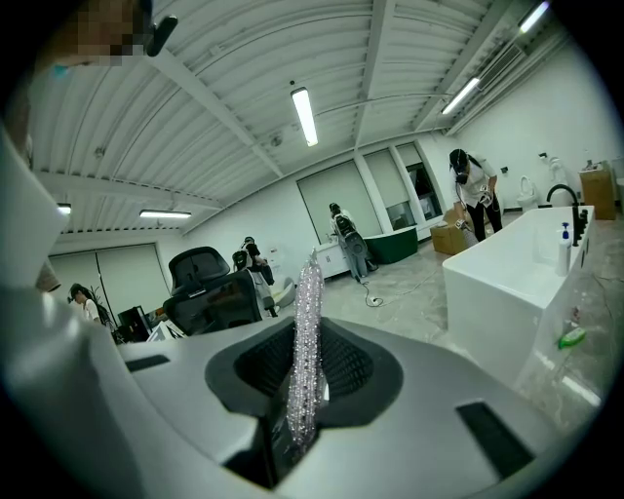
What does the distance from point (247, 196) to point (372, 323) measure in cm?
389.7

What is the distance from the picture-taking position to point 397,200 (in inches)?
128.95

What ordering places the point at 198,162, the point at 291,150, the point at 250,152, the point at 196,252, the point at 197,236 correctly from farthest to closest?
the point at 197,236 > the point at 291,150 > the point at 250,152 > the point at 198,162 > the point at 196,252

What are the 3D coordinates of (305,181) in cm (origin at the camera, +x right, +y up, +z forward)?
(-12.2, 160.6, 352.1)

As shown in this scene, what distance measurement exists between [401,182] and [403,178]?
0.110m

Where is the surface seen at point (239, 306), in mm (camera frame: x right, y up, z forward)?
(-371, -318, 692)

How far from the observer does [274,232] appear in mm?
3634

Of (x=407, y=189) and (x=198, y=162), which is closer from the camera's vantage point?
(x=198, y=162)

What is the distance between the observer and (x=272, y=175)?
11.000ft

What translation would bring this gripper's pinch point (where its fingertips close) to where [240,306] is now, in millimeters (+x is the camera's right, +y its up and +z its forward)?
(-360, -266, 589)

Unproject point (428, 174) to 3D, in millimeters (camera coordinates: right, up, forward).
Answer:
(3103, 1862, 3038)

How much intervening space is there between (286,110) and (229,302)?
8.036 ft

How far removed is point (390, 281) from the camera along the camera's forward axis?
2051mm

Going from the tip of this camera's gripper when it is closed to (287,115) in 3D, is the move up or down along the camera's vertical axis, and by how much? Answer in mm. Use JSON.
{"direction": "up", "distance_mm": 2008}

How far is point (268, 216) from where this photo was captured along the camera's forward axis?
3.623 metres

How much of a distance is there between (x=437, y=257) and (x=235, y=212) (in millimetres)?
4652

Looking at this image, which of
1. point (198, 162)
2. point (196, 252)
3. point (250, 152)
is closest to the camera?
point (196, 252)

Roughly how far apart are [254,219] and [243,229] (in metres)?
0.432

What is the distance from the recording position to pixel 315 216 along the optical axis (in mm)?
3561

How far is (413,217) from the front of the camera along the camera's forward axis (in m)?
3.316

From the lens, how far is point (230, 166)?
242.2 centimetres

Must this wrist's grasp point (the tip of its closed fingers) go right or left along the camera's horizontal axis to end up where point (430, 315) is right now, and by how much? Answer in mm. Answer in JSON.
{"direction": "right", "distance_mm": 1101}

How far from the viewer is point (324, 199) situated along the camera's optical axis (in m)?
3.508

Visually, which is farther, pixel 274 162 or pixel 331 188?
pixel 331 188

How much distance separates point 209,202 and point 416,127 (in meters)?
5.446

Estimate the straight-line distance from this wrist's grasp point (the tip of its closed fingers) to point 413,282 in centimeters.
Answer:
218.7

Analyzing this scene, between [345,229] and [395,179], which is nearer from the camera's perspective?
[345,229]
